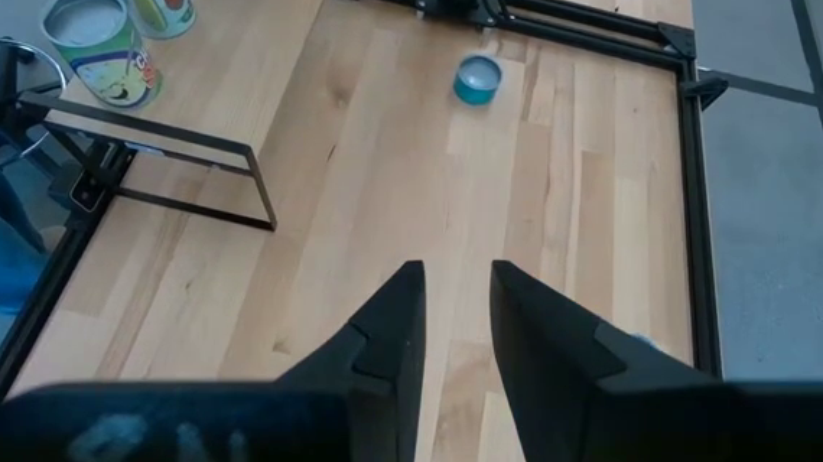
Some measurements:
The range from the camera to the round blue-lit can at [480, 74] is sixty-seven centimetres.
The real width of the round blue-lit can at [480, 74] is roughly six centimetres.
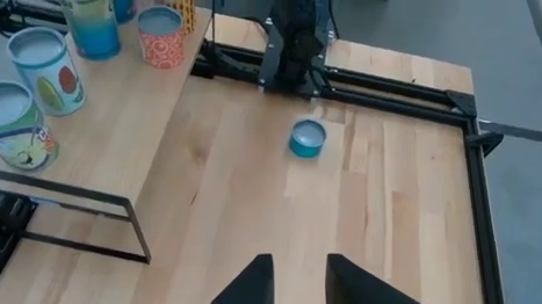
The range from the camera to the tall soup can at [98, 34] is fifty-one centimetres.
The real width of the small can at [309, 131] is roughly six centimetres.
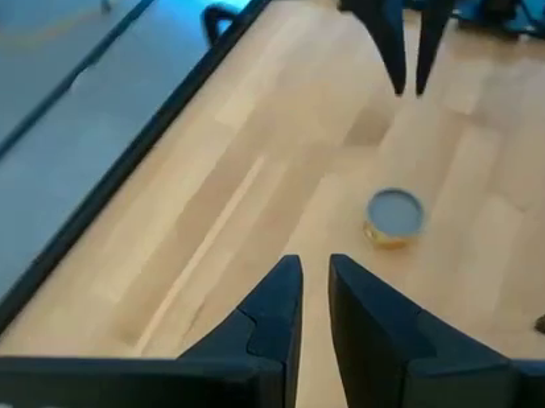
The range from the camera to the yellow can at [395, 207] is fifty centimetres.
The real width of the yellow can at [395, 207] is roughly six centimetres.
